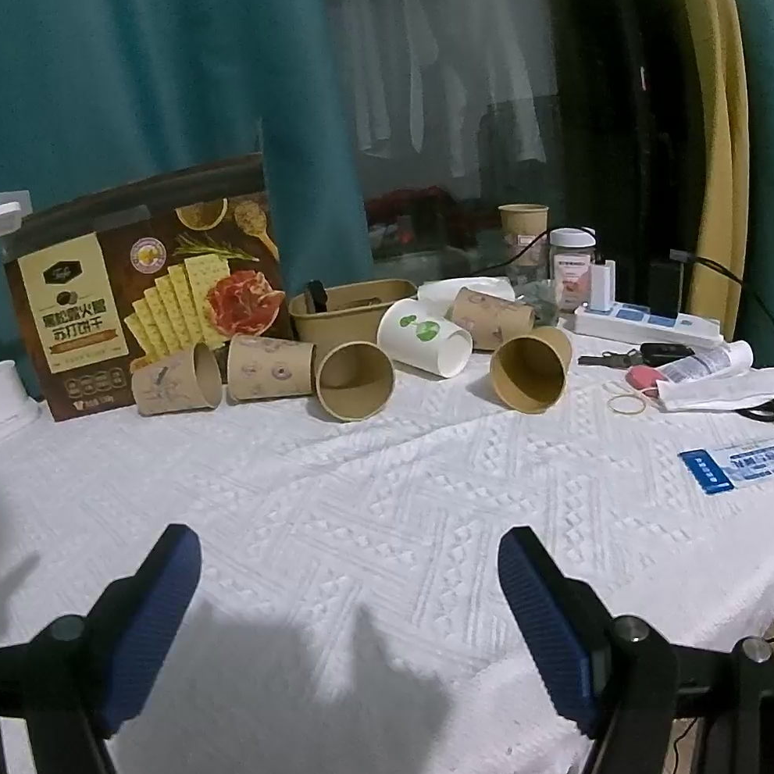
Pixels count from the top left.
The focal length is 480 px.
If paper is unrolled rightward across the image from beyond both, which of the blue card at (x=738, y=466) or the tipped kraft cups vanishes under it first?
the tipped kraft cups
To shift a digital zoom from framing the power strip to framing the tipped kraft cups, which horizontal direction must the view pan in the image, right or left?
left
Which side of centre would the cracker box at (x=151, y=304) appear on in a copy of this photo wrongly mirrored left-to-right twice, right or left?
left
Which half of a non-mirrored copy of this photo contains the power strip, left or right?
right
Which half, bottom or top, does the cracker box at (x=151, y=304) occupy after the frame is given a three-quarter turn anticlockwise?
top
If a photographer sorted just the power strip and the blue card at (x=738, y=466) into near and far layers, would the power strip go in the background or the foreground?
the background
